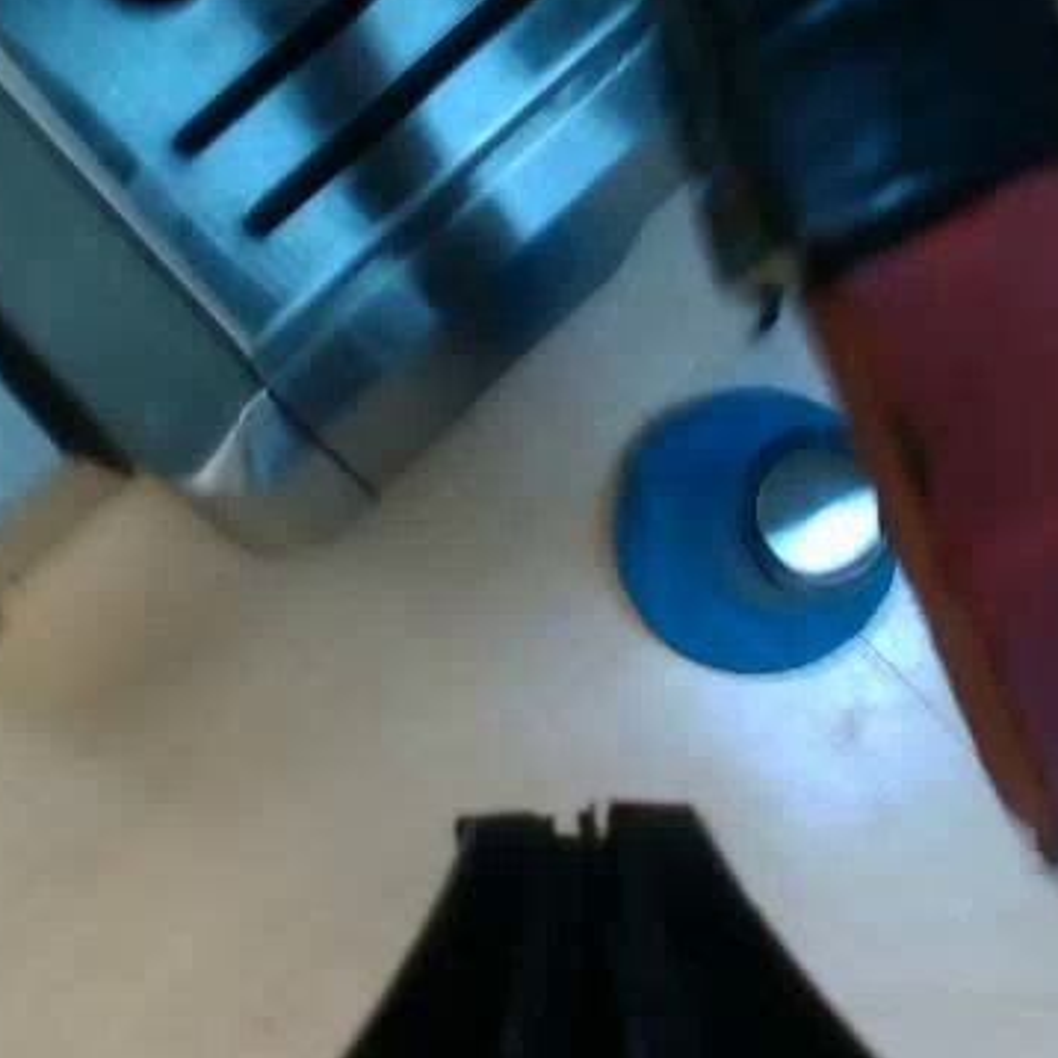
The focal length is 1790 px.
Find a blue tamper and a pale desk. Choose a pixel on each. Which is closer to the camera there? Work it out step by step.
Blue tamper: pixel (755, 533), depth ≈ 25.6 cm
Pale desk: pixel (22, 970), depth ≈ 32.1 cm
Comparison: 25.6 < 32.1
Closer to the camera: blue tamper
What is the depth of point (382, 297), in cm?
27.1
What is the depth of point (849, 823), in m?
0.32
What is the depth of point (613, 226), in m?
0.29
